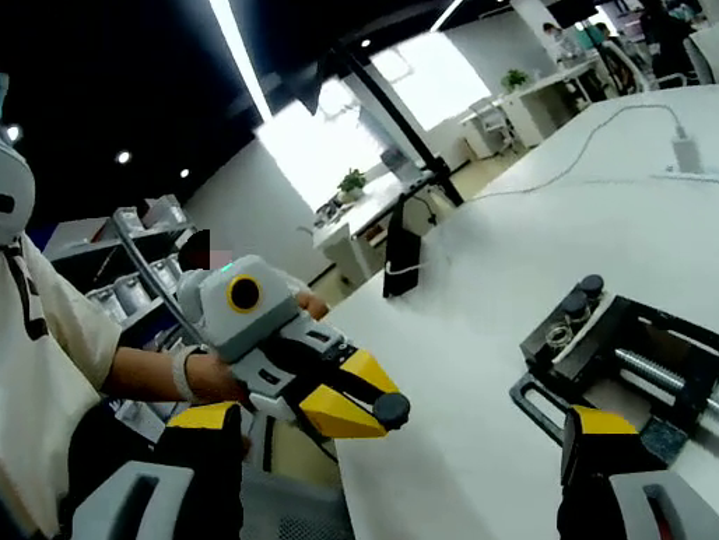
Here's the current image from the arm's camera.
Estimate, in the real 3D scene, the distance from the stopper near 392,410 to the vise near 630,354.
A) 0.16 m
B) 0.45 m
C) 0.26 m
A
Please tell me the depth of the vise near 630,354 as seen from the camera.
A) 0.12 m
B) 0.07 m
A
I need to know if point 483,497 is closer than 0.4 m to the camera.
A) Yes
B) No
A
